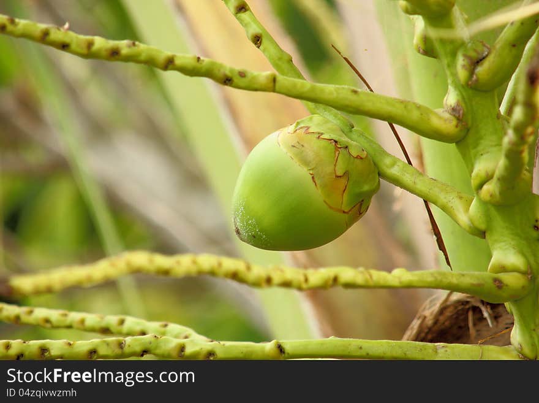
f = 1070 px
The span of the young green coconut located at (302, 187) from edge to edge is 7.0 centimeters.
